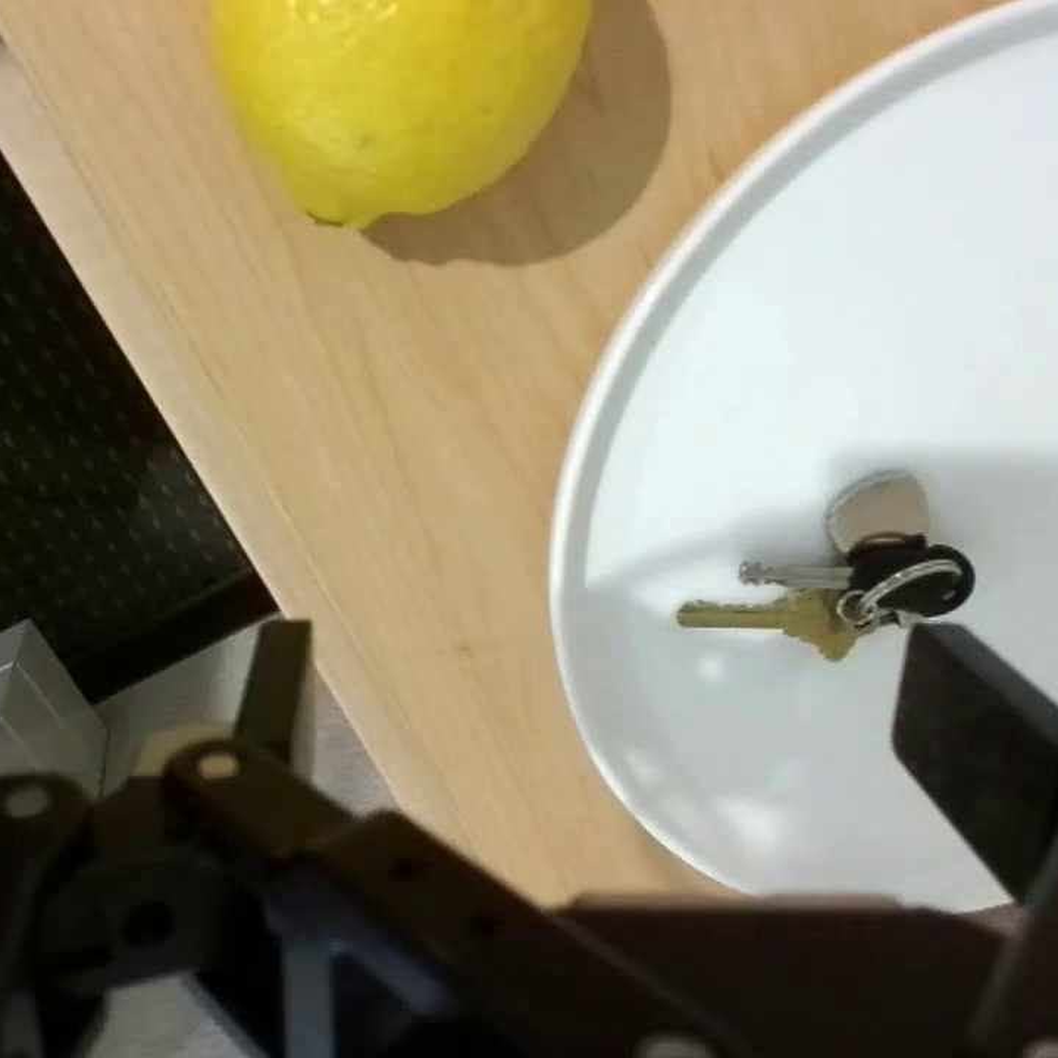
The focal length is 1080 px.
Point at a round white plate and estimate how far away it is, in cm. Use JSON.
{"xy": [999, 351], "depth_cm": 28.0}
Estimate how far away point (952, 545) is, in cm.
30.2
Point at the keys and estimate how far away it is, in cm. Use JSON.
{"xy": [830, 576], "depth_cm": 28.5}
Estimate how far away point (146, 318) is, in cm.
27.2
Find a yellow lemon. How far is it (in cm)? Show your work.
Location: (406, 94)
Edges: (234, 114), (553, 114)
Apparent size = 553 - 234 = 319 px
Actual size: about 5.9 cm
Depth = focal length * actual size / apparent size = 1080 * 5.9 / 319 = 20.0 cm
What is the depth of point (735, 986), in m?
0.086
